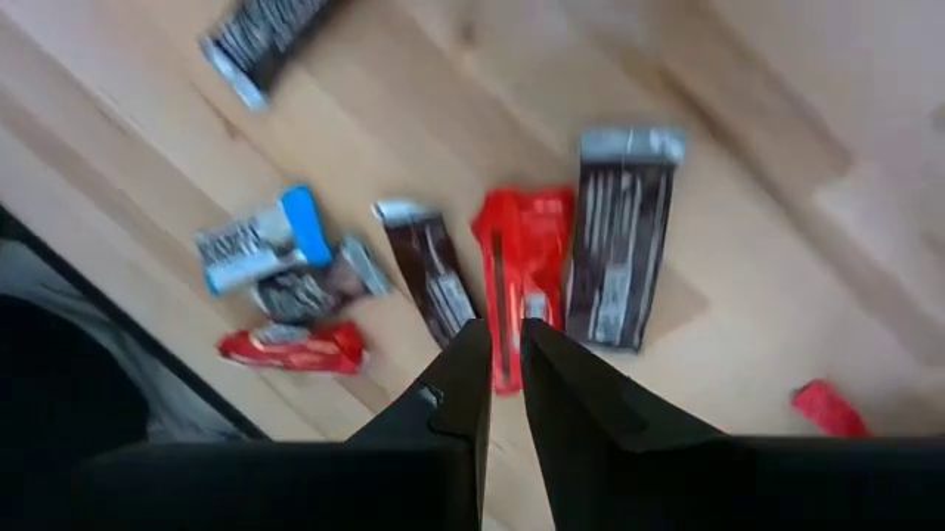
Looking at the image, is the red candy bar @ <287, 347> situated on the gripper's left or right? The red candy bar @ <287, 347>? left.
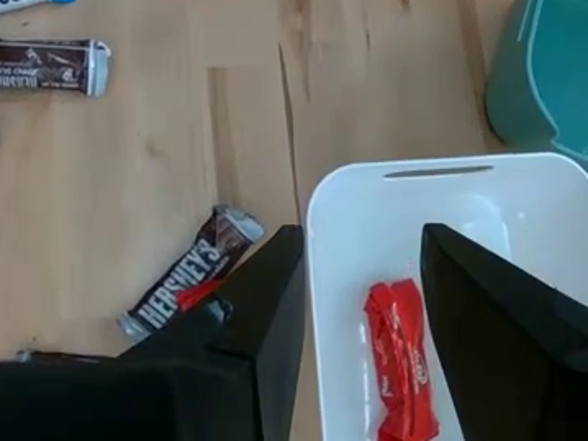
Looking at the image, is the white bin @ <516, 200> situated on the gripper's left or right? The white bin? right.
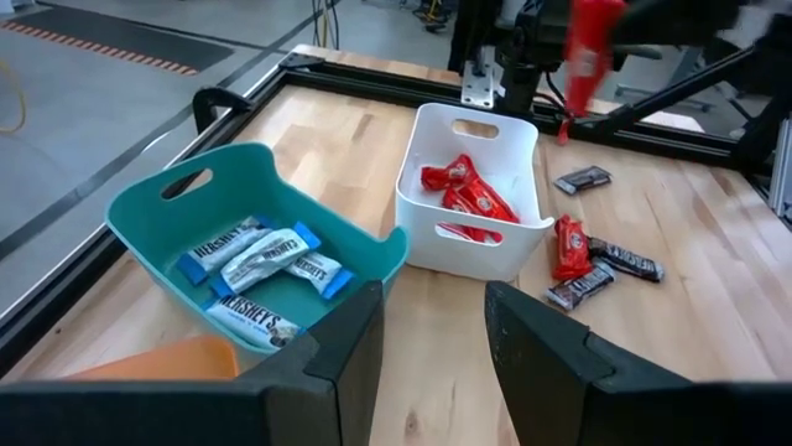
Looking at the image, is the teal bin @ <161, 224> situated on the gripper's left or right? The teal bin @ <161, 224>? left.
